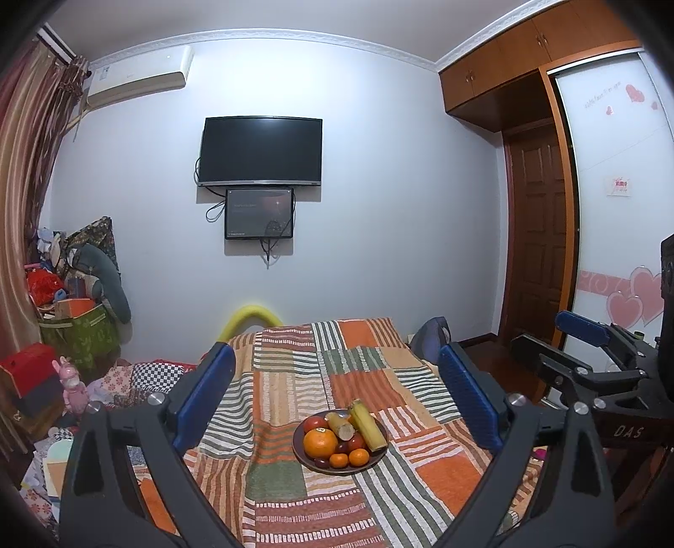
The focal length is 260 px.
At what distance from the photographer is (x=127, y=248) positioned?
1.22m

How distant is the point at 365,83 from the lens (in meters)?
1.51

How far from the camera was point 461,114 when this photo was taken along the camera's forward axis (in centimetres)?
170.0

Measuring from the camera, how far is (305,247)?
1.57 meters

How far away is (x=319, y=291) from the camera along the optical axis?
1.63m

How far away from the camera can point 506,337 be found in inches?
78.85

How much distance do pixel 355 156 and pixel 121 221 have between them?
62.46 inches

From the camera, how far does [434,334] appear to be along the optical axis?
1.65m

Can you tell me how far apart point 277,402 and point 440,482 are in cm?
42.6

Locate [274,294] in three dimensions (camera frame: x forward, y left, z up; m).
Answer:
(1.549, 0.392, -0.139)

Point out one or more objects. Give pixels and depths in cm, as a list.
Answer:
- television (260, 150): 133.6 cm
- round brown plate (376, 459): 38.2 cm
- patchwork-quilted bed (291, 379): 67.0 cm

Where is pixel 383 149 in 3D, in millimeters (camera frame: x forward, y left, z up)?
(1626, -316, 847)

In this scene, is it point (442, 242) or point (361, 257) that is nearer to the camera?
point (361, 257)

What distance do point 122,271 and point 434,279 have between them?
7.257 feet

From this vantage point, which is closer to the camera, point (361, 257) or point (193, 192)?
point (193, 192)

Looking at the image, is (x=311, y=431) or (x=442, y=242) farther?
(x=442, y=242)

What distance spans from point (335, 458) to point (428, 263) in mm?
1666

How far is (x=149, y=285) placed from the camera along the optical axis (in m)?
1.30
